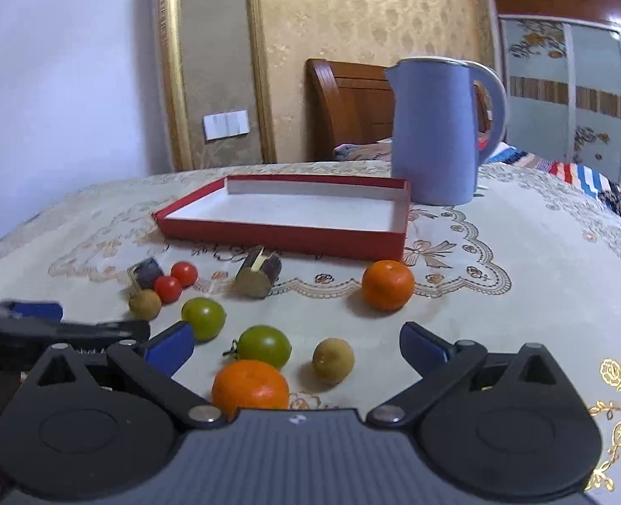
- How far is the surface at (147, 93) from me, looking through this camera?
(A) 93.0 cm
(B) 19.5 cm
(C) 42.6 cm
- (A) 93.0 cm
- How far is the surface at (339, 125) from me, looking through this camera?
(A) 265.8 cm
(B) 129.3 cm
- (B) 129.3 cm
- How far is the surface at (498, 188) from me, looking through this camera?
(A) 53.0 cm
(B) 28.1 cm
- (A) 53.0 cm
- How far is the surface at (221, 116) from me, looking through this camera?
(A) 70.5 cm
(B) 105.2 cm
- (B) 105.2 cm
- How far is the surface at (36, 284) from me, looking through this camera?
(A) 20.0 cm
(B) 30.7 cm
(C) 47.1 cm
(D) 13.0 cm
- (B) 30.7 cm
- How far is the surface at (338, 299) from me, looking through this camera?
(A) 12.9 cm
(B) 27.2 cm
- (B) 27.2 cm
